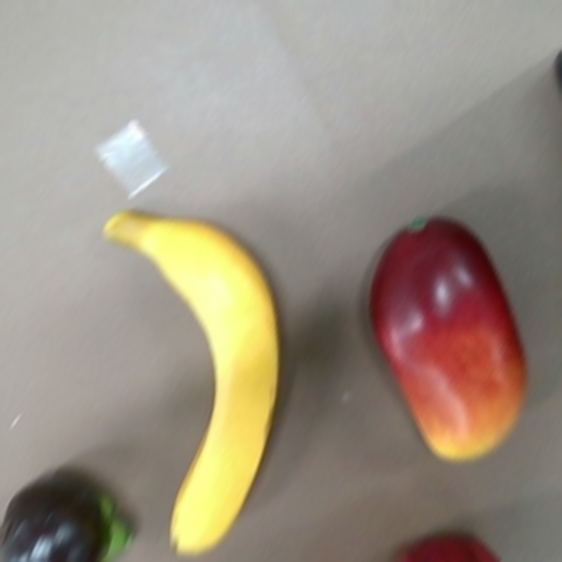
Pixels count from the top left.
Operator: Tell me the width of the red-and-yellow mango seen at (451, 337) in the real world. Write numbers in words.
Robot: Sixty-one millimetres
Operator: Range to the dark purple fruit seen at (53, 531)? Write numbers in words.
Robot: Three hundred fifty-two millimetres
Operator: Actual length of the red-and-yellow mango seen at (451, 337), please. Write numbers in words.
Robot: One hundred twelve millimetres
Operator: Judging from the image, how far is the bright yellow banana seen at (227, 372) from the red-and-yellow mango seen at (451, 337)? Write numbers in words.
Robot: One hundred eight millimetres
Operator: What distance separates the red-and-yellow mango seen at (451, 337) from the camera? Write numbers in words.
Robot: Three hundred four millimetres
